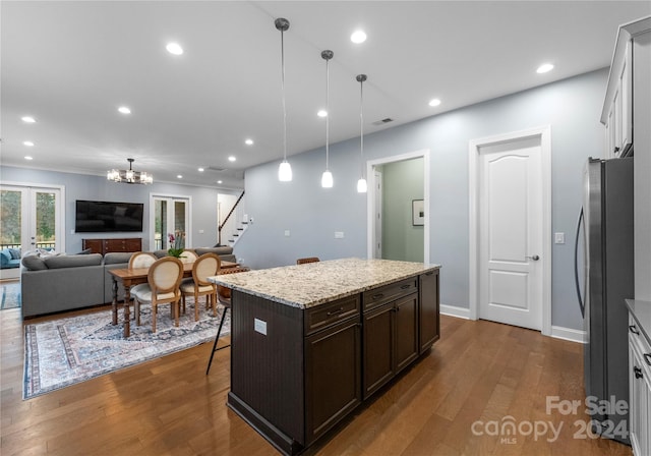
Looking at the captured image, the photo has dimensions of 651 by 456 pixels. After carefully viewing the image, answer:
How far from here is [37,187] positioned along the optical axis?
24.3 feet

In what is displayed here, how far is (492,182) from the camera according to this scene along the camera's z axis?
149 inches

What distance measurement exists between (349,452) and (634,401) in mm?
1539

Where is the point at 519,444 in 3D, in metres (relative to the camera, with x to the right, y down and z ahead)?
(1.17, 1.30, 1.74)

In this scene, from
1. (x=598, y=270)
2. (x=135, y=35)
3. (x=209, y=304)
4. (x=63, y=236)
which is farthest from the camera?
(x=63, y=236)

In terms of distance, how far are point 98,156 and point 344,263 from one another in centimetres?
640

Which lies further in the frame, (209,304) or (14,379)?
(209,304)

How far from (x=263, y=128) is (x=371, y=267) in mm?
3193

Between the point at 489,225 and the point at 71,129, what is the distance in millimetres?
6558

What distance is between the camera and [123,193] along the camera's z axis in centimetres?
882

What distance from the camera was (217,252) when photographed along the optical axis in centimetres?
624

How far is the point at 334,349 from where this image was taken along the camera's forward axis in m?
1.78

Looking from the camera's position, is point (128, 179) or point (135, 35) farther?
point (128, 179)

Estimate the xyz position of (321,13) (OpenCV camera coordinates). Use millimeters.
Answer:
(-27, -1643, 2223)

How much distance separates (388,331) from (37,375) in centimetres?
307

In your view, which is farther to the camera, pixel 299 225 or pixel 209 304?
pixel 299 225

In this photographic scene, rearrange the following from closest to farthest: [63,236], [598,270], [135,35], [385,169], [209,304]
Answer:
[598,270]
[135,35]
[209,304]
[385,169]
[63,236]

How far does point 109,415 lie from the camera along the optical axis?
2.02m

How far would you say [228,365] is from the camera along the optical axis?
273 cm

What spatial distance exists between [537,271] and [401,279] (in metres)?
2.22

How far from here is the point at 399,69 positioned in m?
3.04

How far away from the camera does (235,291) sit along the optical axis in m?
2.08

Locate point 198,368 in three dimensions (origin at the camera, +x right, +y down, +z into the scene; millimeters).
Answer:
(-1171, 1303, 2680)
